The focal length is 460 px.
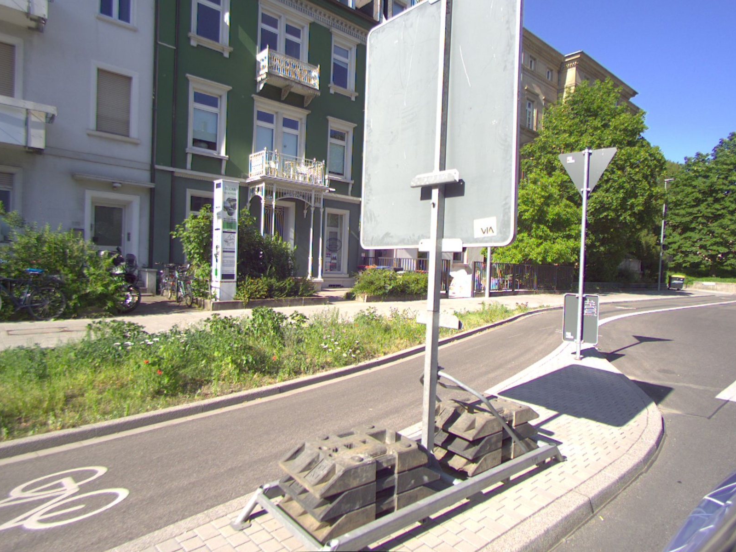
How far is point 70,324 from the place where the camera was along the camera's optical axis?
353 inches

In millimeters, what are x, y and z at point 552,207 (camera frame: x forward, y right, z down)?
(24311, 9661, -3466)

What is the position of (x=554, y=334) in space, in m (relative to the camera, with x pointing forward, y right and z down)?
(10.41, 4.16, 1.27)

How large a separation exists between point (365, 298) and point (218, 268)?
5.38 m

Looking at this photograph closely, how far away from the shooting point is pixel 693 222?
46.0 m

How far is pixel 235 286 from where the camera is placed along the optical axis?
12.9 meters

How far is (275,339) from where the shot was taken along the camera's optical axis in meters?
7.43

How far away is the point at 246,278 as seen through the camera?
13.2 metres

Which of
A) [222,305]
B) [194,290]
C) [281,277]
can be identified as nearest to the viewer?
[222,305]

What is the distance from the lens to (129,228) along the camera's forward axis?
601 inches

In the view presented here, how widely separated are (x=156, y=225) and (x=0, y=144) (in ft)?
15.4

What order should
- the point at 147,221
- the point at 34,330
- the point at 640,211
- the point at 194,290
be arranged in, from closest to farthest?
the point at 34,330
the point at 194,290
the point at 147,221
the point at 640,211

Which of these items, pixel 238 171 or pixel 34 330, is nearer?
pixel 34 330

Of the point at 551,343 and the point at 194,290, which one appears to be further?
the point at 194,290

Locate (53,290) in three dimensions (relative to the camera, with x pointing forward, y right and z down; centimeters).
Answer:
(974, -688, 30)

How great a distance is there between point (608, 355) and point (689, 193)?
159 feet

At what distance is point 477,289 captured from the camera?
814 inches

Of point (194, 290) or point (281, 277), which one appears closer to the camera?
point (194, 290)

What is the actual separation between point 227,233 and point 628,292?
84.9 ft

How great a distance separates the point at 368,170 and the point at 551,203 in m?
23.8

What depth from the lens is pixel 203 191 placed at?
654 inches

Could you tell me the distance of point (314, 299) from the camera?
14365 mm

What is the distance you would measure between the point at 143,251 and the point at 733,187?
2136 inches
